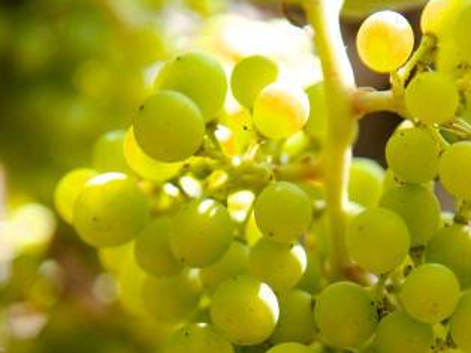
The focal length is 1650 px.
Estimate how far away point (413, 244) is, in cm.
30.6
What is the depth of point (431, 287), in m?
0.294
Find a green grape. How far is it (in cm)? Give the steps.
Location: (109, 210)
Edge pixels: (78, 234), (138, 187)
Apparent size = √((138 - 78)² + (234 - 187)²) = 76 px
Actual size ≈ 1.5 cm
Depth = focal length · actual size / apparent size = 1650 · 1.5 / 76 = 32.6 cm
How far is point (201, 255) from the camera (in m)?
0.305
